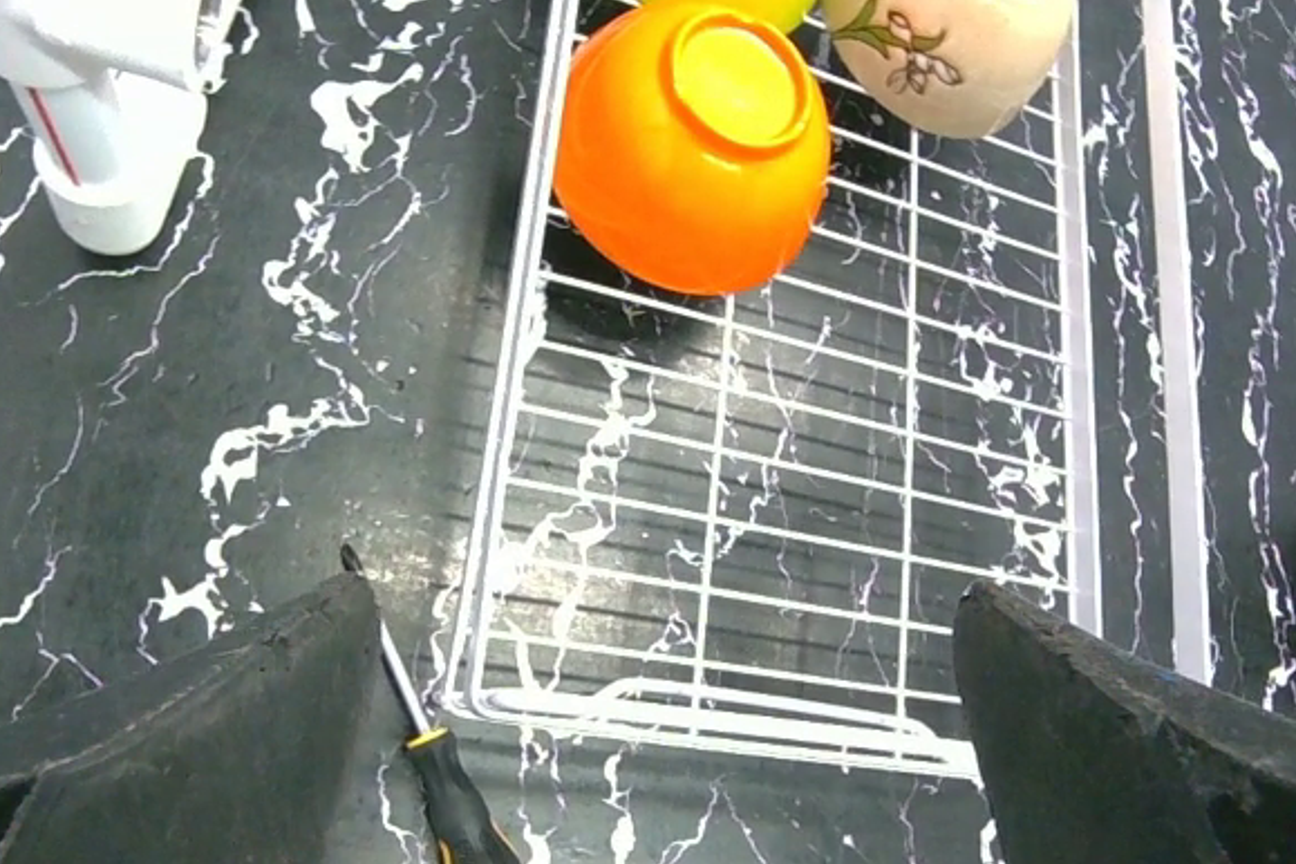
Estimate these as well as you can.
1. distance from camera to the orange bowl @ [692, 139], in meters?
About 0.330 m from the camera.
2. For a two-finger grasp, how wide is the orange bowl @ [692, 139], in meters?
Something like 0.097 m.
